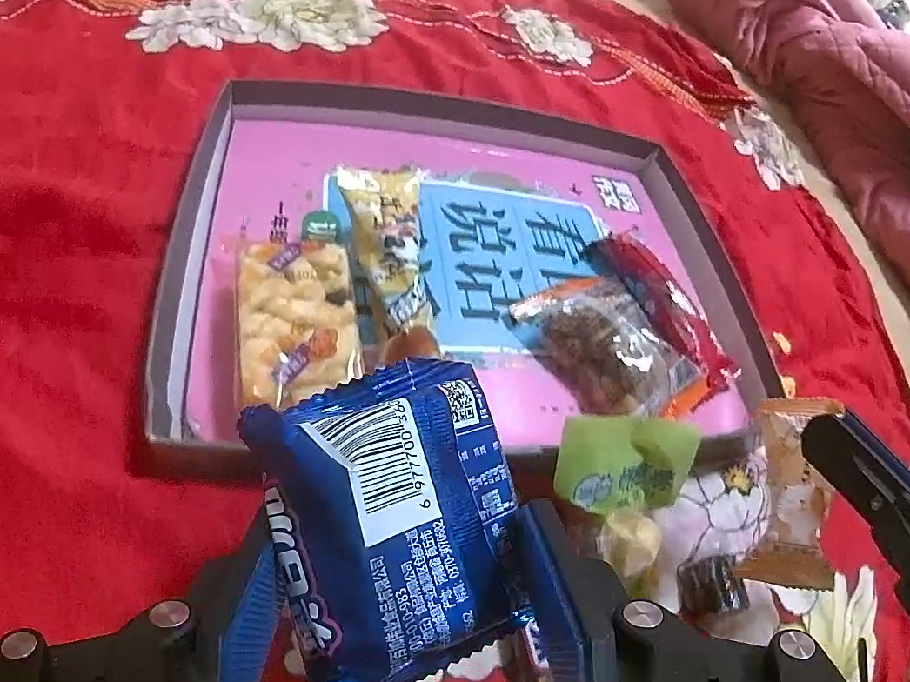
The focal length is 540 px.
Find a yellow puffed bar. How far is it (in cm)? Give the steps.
Position in the image: (292, 324)
Edge pixels: (237, 326), (356, 323)
Size in pixels = sqrt((356 - 237)**2 + (326 - 323)**2) = 119 px
Real size ~ 4.4 cm
Distance = focal length * real size / size in pixels = 540 * 4.4 / 119 = 20.0 cm
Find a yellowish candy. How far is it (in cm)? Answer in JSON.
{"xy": [632, 542], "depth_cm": 19.2}
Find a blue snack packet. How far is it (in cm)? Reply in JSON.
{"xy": [388, 498], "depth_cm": 10.2}
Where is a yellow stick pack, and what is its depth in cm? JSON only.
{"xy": [384, 237], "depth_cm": 22.0}
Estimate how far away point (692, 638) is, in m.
0.07
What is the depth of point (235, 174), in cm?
26.6
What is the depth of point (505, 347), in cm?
24.9
